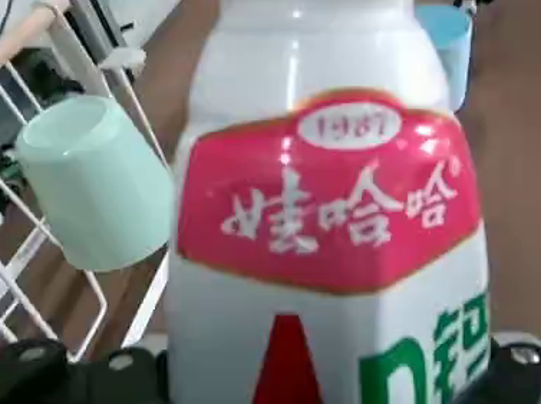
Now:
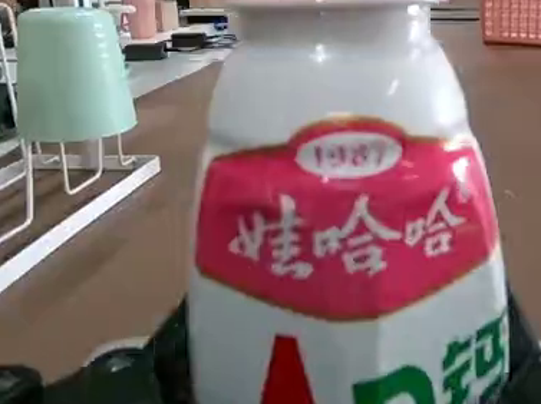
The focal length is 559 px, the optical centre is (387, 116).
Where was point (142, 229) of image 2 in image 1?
hidden
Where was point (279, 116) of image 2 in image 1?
moved
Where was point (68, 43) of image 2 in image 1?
[84, 182]
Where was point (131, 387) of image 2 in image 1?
on the gripper
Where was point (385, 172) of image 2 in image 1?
moved
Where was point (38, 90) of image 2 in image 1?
[69, 230]
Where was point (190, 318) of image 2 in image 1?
on the gripper
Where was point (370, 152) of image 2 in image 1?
moved
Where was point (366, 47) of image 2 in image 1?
moved
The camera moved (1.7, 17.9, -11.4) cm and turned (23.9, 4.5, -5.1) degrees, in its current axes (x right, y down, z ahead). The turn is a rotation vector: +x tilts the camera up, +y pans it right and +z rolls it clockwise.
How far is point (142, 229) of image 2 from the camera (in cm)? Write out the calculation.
Same point in image 1: hidden, so can't triangulate
Depth ≈ 41.1 cm
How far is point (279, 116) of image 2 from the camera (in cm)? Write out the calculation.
Same point in image 1: it moved, so can't triangulate
Depth ≈ 8.2 cm
